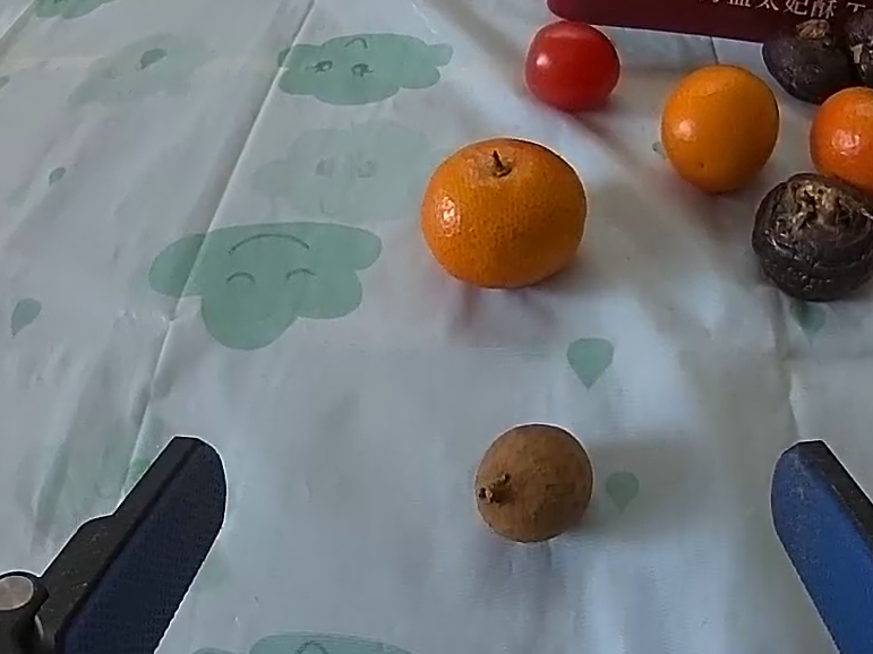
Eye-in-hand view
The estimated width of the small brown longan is 0.024 m.
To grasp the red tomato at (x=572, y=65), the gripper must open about 0.030 m.
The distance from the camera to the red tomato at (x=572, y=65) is 0.217 m.
